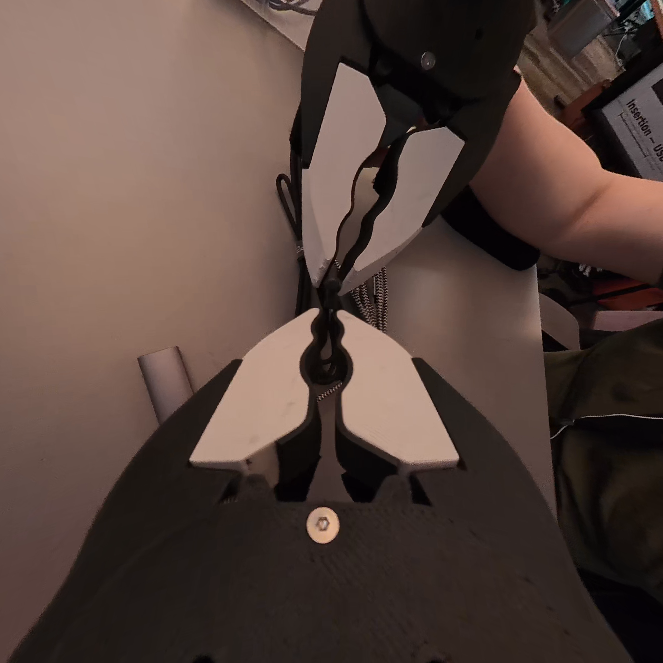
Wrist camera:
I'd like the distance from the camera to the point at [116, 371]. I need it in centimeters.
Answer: Looks like 15.7cm.
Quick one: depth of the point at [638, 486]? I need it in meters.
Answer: It's 0.307m away.
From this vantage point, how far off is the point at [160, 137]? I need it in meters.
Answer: Roughly 0.199m.
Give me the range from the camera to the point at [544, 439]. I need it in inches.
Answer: Roughly 12.1in.
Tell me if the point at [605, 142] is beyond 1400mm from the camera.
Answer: nope
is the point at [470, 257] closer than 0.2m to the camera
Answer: nope
